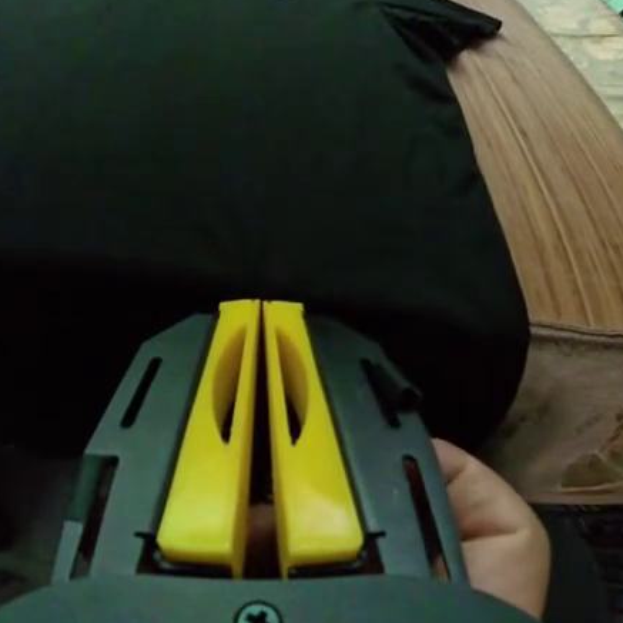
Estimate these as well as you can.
The spot at pixel (275, 267) appears at a camera distance of 19 centimetres.
The spot at pixel (260, 280) has a depth from the camera of 19 centimetres.
Along the camera's viewing axis, the spot at pixel (354, 157) is 25 centimetres out.
Going straight from the spot at pixel (260, 280) to the spot at pixel (124, 274) covers 7 centimetres.
In this photo, of the spot at pixel (196, 9) and the spot at pixel (124, 274), the more distant one is the spot at pixel (196, 9).
The actual distance between the spot at pixel (196, 9) and the spot at pixel (354, 157) is close to 26 centimetres.
The camera is separated from the spot at pixel (516, 278) by 22 centimetres.
Taking depth into account, the spot at pixel (516, 278) and the spot at pixel (275, 267) are 14 centimetres apart.
